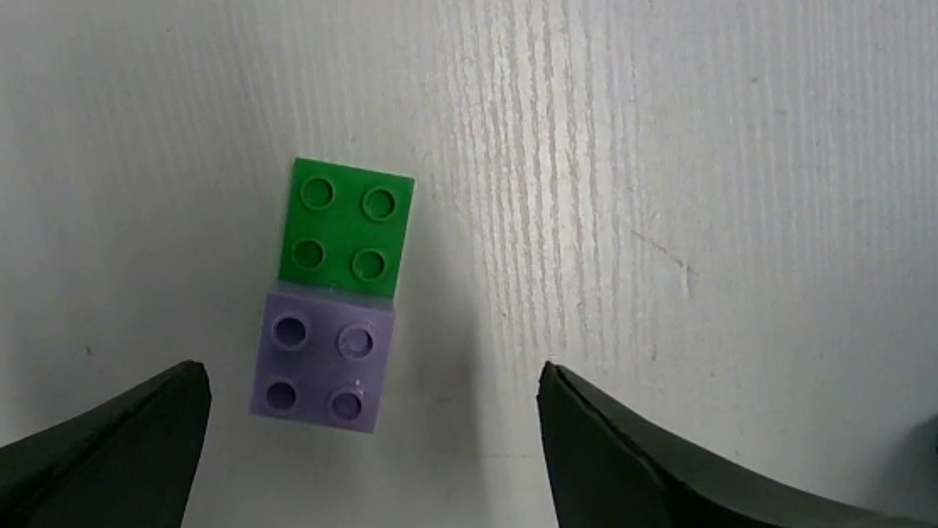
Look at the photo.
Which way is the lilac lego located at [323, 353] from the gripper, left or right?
Left.

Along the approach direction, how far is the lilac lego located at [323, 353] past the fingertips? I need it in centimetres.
~1.1 cm.

